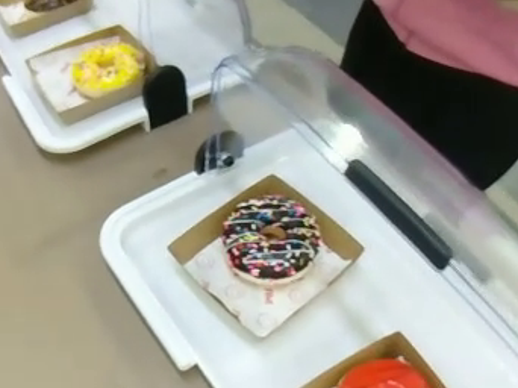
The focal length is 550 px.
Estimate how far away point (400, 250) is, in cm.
55.9
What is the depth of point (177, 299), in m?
0.51
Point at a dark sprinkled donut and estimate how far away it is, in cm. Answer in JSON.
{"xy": [271, 237], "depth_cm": 52.3}
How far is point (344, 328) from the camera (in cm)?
50.6
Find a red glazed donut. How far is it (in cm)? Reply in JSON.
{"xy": [390, 384], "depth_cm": 43.8}
